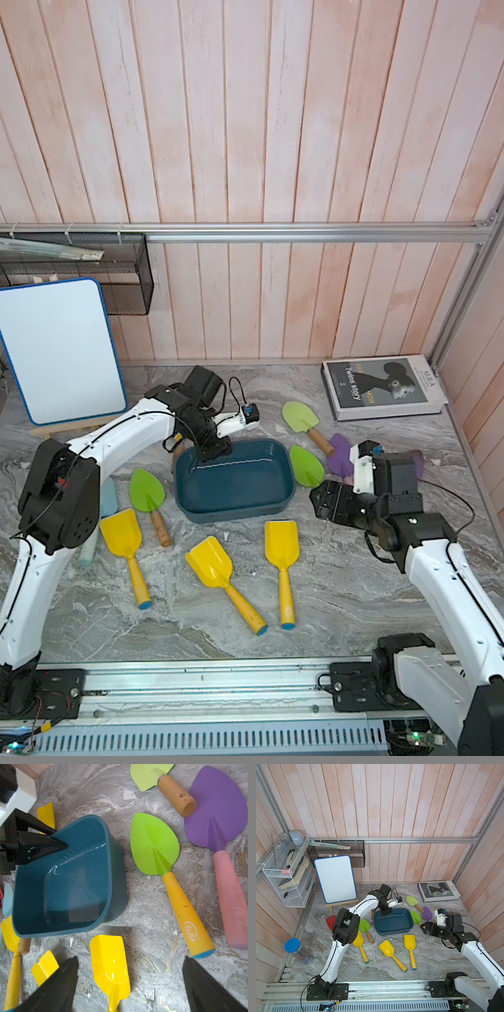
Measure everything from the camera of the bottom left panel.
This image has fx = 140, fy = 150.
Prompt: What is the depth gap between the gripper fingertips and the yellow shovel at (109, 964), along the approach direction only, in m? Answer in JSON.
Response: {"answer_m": 0.086}

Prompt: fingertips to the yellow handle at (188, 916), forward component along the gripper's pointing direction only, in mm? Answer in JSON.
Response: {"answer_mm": 67}

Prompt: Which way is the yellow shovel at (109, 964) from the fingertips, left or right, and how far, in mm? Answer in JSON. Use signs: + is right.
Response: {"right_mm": -37}

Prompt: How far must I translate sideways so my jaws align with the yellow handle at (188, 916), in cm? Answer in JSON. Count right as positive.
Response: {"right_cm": 6.5}

